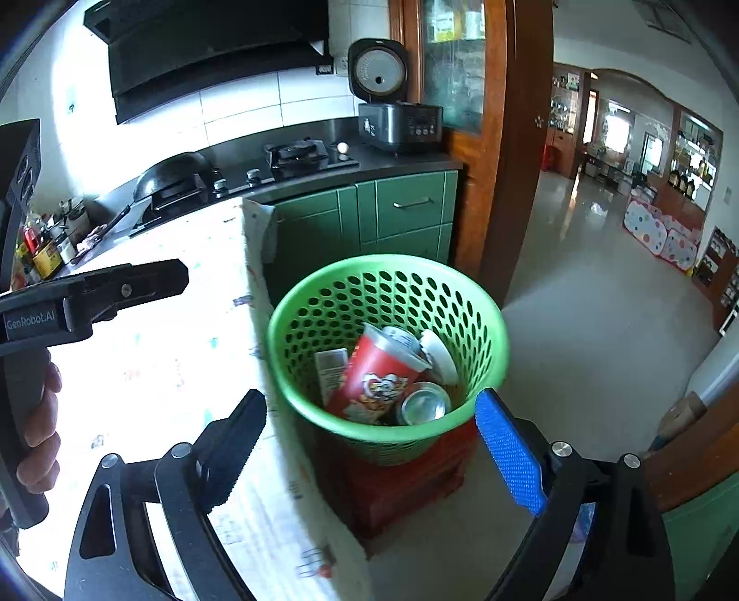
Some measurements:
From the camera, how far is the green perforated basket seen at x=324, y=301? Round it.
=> 40 centimeters.
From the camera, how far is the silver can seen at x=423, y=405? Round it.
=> 31 centimeters.
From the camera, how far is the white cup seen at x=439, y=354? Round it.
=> 38 centimeters.
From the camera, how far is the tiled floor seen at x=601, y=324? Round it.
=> 130 centimeters.
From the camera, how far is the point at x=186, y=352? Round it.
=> 27 centimeters.
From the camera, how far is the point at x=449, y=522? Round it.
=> 73 centimeters.
